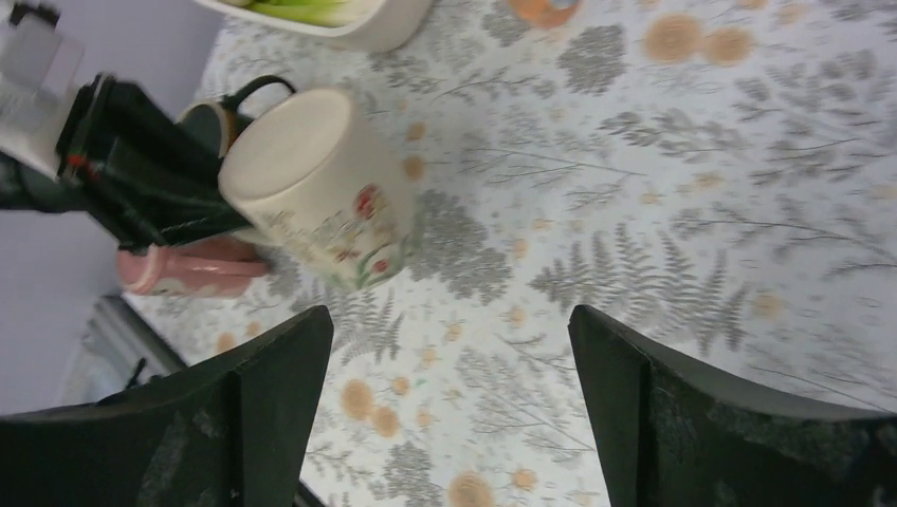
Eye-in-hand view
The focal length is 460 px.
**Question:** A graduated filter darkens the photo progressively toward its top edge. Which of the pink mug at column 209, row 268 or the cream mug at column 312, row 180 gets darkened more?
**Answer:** the cream mug

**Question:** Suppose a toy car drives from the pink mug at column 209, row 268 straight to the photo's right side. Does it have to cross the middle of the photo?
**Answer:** yes

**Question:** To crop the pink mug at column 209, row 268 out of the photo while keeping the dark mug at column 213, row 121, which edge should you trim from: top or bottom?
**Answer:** bottom

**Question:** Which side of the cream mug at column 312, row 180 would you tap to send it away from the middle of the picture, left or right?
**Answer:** right

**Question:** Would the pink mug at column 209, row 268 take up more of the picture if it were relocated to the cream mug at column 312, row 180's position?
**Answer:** yes

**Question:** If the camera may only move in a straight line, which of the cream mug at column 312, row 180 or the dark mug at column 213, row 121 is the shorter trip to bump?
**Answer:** the cream mug

